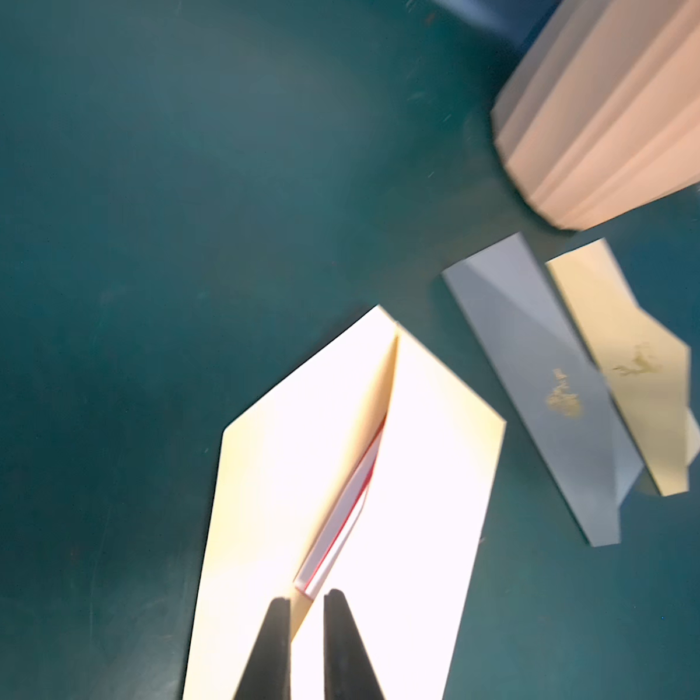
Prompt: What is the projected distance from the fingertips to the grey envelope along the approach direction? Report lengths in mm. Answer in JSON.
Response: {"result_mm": 187}

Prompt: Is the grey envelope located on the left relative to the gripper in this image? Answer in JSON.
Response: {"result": false}

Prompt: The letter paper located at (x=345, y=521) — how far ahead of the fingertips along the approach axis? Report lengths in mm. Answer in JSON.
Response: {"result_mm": 85}

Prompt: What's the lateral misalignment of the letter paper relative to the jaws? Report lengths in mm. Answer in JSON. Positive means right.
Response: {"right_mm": 20}

